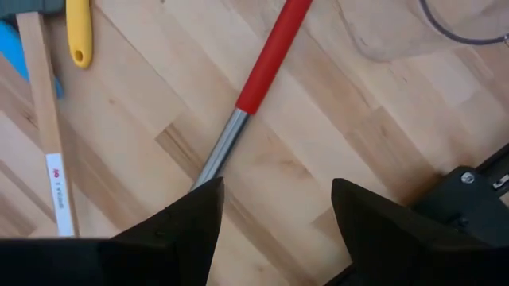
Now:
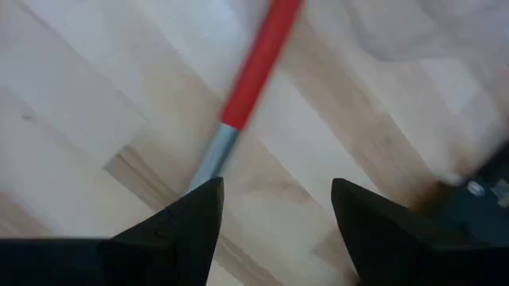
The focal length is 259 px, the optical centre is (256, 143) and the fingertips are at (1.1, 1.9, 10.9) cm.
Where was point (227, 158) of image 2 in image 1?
[240, 136]
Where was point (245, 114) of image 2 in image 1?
[256, 102]
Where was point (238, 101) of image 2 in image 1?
[249, 91]
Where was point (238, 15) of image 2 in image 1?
[253, 29]
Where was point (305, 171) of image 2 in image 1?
[306, 152]
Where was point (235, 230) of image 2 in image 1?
[245, 196]
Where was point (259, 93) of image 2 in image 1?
[266, 86]
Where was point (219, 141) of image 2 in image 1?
[234, 122]
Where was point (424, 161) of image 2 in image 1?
[421, 153]
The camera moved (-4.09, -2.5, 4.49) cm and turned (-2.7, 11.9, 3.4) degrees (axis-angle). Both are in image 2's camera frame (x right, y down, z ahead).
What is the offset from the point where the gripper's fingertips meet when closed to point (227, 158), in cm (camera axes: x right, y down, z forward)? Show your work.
In image 1: (240, 136)
Lens distortion: small
Without the rotation = (240, 136) rotated by (2.7, -11.9, -3.4) degrees = (184, 126)
Shift in x = 184 - 227 = -43 px
Pixels from centre = 184 - 256 = -72 px
Depth = (focal length * move right - pixels from centre * move ahead) / shift = (259 * (-4.09) - (-72) * 4.49) / (-43) = (-1059.31 - (-323.28)) / (-43) = -736.03 / (-43) = 17.1 cm
Right of the camera = (x - centre x) * depth / focal length = (227 - 256) * 17.1 / 259 = -1.9 cm
Down from the camera = (y - centre y) * depth / focal length = (158 - 143) * 17.1 / 259 = 1.0 cm
From the fingertips = (right, down, depth) - fingertips = (-1.9, 1.0, 17.1) - (1.1, 1.9, 10.9) = (-3.0, -0.9, 6.2) cm
Between the fingers? no
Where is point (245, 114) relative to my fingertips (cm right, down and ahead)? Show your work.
In image 1: (256, 102)
Lens distortion: small
Without the rotation = (256, 102) rotated by (2.7, -11.9, -3.4) degrees = (198, 90)
Shift in x = 198 - 245 = -47 px
Pixels from centre = 198 - 256 = -58 px
Depth = (focal length * move right - pixels from centre * move ahead) / shift = (259 * (-4.09) - (-58) * 4.49) / (-47) = (-1059.31 - (-260.42)) / (-47) = -798.89 / (-47) = 17.0 cm
Right of the camera = (x - centre x) * depth / focal length = (245 - 256) * 17.0 / 259 = -0.7 cm
Down from the camera = (y - centre y) * depth / focal length = (114 - 143) * 17.0 / 259 = -1.9 cm
From the fingertips = (right, down, depth) - fingertips = (-0.7, -1.9, 17.0) - (1.1, 1.9, 10.9) = (-1.8, -3.8, 6.1) cm
Between the fingers? no
